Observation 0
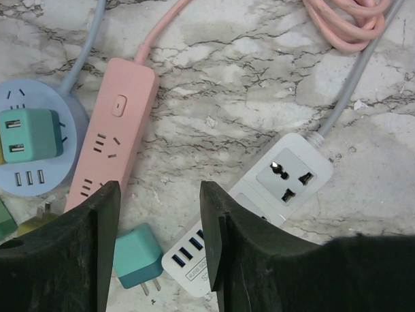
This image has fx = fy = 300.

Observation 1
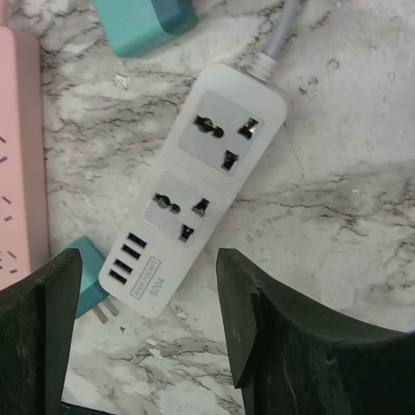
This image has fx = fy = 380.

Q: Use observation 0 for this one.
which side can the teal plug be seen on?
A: left
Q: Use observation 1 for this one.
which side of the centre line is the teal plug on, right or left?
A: left
